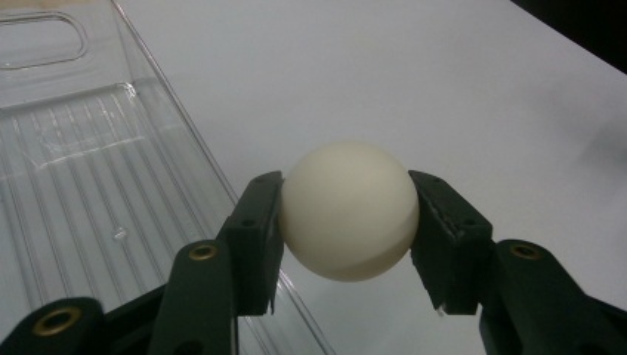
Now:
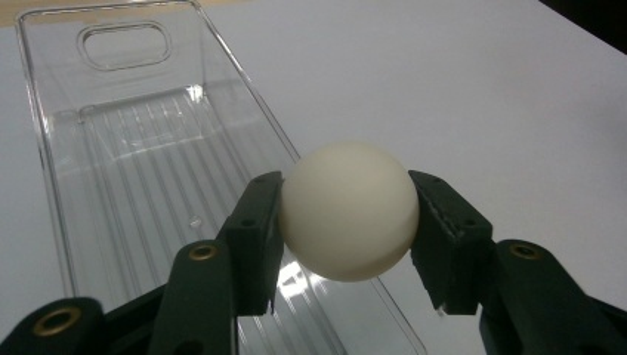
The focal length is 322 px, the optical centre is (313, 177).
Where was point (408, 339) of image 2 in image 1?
[351, 343]
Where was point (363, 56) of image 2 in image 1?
[310, 48]
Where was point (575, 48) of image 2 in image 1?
[522, 36]
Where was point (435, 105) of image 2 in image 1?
[384, 97]
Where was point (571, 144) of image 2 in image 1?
[516, 132]
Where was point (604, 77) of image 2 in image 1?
[547, 65]
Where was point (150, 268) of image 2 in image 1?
[65, 290]
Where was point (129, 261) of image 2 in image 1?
[40, 284]
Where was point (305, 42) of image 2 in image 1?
[248, 34]
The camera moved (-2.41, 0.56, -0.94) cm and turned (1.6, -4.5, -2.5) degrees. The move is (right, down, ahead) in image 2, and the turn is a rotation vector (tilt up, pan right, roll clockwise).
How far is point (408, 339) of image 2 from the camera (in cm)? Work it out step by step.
Match in image 1: (351, 343)
Lens distortion: small
With the camera's turn undone = (351, 343) rotated by (-1.6, 4.5, 2.5) degrees = (370, 359)
Disparity in x = 370 - 408 = -38 px
Pixels from centre = 370 - 313 = 57 px
Depth = (focal length · move right - pixels from centre · move ahead) / disparity = (322 · (-2.41) - 57 · (-0.94)) / (-38) = (-776.02 - (-53.58)) / (-38) = -722.44 / (-38) = 19.0 cm
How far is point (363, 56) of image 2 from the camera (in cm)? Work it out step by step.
Match in image 1: (310, 48)
Lens distortion: small
With the camera's turn undone = (310, 48) rotated by (-1.6, 4.5, 2.5) degrees = (341, 58)
Disparity in x = 341 - 363 = -22 px
Pixels from centre = 341 - 313 = 28 px
Depth = (focal length · move right - pixels from centre · move ahead) / disparity = (322 · (-2.41) - 28 · (-0.94)) / (-22) = (-776.02 - (-26.32)) / (-22) = -749.7 / (-22) = 34.1 cm
